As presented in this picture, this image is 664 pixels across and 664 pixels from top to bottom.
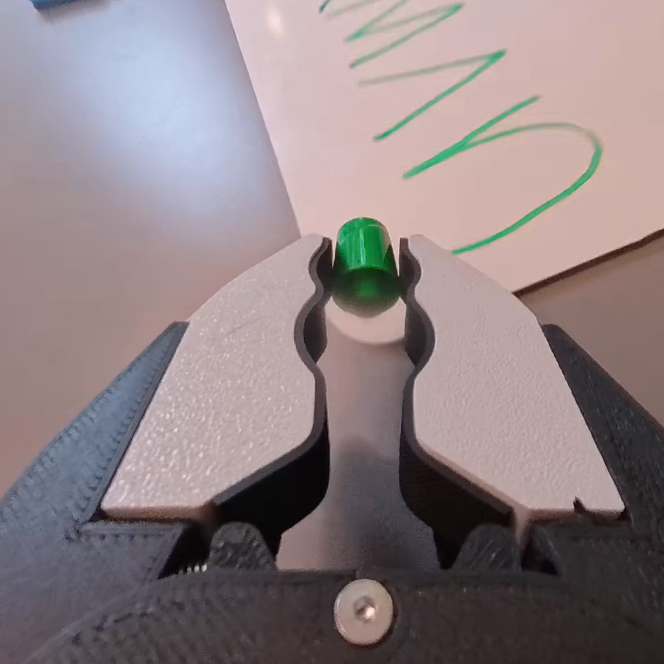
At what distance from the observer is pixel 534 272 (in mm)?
162

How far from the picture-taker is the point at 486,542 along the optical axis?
0.06 m

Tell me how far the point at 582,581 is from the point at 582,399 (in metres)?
0.03

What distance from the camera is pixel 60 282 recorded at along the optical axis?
22.6 centimetres

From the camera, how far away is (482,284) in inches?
4.09

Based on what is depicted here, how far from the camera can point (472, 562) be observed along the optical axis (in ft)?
0.20

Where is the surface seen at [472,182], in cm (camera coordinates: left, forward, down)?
(-5.6, 18.3, -6.0)

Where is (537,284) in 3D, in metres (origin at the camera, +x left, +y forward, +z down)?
(-0.071, 0.162, -0.017)

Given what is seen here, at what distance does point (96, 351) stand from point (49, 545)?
0.15 m

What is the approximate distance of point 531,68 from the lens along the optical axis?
0.20 m

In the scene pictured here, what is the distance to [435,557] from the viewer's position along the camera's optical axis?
14.3 cm

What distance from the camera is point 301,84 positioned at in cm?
23.4

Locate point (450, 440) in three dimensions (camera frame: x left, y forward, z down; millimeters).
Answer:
(-18, 74, 15)

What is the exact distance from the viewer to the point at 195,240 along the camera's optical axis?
0.21 m
